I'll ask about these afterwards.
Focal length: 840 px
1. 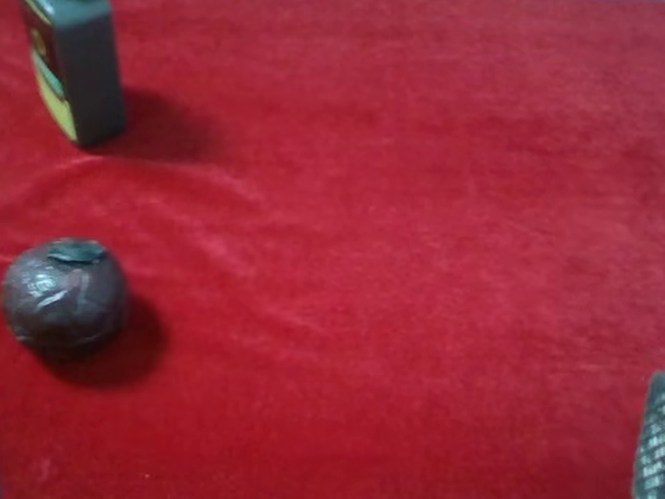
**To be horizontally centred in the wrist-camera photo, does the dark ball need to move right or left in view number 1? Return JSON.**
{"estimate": "right"}

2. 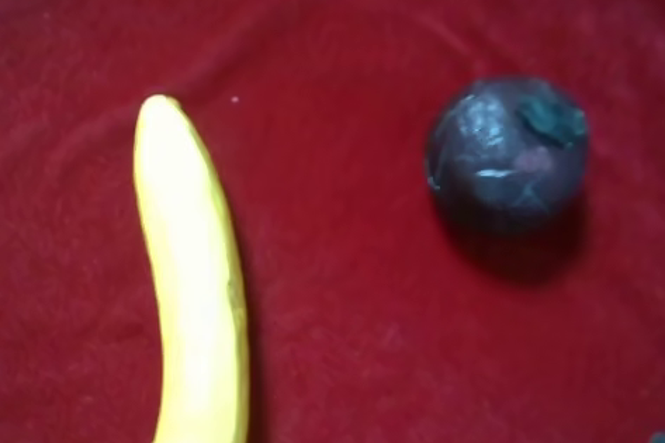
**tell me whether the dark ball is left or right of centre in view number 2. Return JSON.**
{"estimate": "right"}

